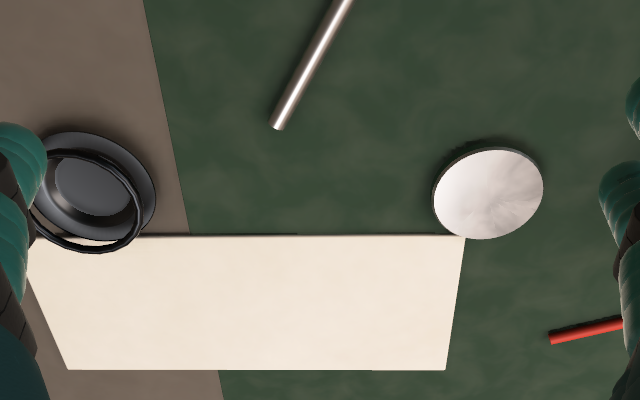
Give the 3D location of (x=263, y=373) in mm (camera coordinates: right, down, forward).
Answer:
(-68, 208, 655)

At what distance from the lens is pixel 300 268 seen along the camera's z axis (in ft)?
1.82

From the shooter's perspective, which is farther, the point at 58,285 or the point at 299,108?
the point at 58,285

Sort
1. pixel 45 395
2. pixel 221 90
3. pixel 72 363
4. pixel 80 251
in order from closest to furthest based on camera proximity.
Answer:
pixel 45 395 < pixel 221 90 < pixel 80 251 < pixel 72 363

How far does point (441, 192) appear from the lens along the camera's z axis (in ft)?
1.60

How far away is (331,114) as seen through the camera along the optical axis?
1.519 feet

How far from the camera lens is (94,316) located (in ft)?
1.97

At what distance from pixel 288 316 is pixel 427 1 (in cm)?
35.0

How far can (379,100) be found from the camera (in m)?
0.46

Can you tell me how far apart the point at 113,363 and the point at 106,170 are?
11.61 inches

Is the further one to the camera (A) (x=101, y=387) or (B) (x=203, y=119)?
(A) (x=101, y=387)

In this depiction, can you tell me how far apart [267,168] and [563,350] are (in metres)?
0.40

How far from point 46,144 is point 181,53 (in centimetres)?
15.0

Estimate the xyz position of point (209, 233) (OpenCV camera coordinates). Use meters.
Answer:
(-0.109, 0.033, 0.538)

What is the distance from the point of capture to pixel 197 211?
0.52m

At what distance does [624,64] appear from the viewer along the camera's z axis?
43.3cm

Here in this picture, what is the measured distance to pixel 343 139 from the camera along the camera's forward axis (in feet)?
1.56

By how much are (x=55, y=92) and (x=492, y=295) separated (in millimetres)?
462

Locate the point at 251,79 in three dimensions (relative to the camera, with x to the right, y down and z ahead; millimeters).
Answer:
(-56, -99, 447)

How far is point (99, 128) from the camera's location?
1.569 feet

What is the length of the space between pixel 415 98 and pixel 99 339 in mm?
443

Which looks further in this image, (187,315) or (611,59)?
(187,315)

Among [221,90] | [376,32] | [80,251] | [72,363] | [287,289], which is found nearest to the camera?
[376,32]
